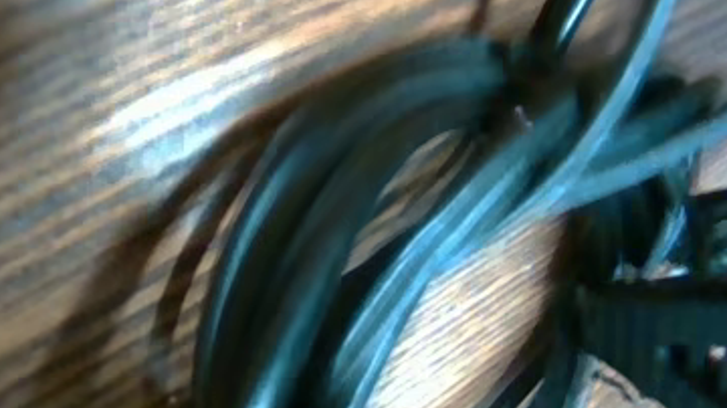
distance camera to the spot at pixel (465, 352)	131 millimeters
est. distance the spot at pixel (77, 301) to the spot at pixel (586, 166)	81 millimeters
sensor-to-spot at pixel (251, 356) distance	84 millimeters
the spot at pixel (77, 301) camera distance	72 millimeters
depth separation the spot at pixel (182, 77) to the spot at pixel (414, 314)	46 millimeters
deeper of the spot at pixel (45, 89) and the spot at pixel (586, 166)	The spot at pixel (586, 166)
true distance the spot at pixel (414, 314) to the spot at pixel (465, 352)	23 millimeters
